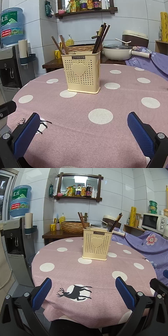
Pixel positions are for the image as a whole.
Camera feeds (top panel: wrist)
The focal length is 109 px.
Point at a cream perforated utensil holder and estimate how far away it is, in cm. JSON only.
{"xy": [81, 71], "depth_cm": 40.6}
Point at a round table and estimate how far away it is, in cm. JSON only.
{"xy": [118, 135], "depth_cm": 22.3}
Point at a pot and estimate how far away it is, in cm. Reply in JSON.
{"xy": [116, 52], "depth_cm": 87.0}
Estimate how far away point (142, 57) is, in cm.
79.6
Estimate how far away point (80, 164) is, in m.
0.17
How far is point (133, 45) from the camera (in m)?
0.99
